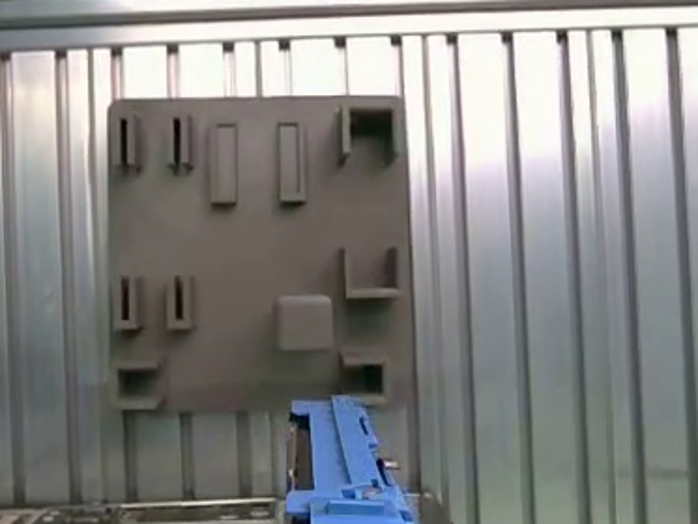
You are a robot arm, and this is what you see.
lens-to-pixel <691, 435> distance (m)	0.543
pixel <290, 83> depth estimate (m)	0.521
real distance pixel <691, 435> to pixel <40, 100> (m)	0.521
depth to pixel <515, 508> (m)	0.532
